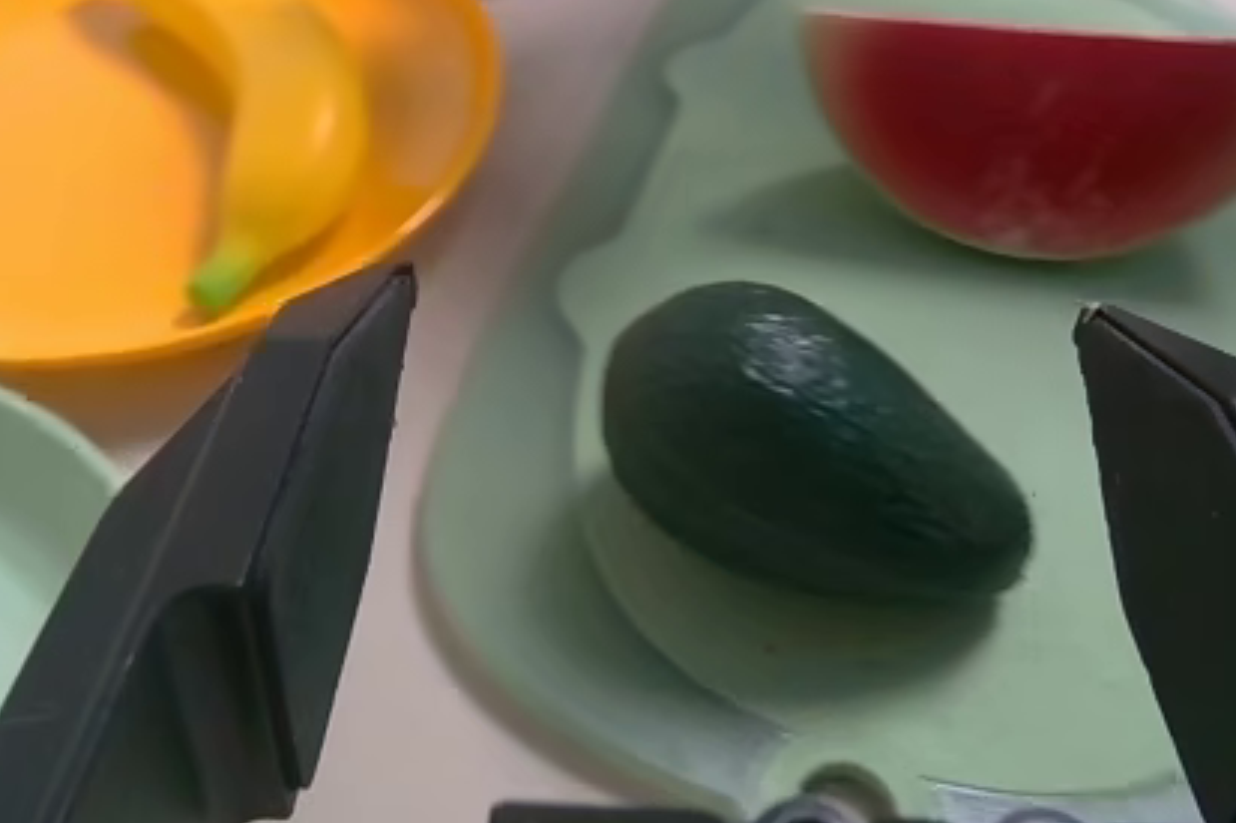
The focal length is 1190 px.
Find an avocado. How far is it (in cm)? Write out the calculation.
Location: (773, 438)
Edge pixels: (623, 336), (992, 592)
Span in the image = sqrt((992 - 623)^2 + (592 - 336)^2) = 449 px
Real span: about 8.7 cm
Depth = focal length * real span / span in the image = 1190 * 8.7 / 449 = 23.1 cm
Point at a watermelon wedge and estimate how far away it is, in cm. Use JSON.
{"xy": [1025, 139], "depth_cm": 29.6}
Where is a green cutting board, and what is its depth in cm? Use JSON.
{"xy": [725, 689], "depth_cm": 23.3}
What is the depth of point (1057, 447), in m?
0.278
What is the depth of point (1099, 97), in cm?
28.9
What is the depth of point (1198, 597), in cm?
9.8
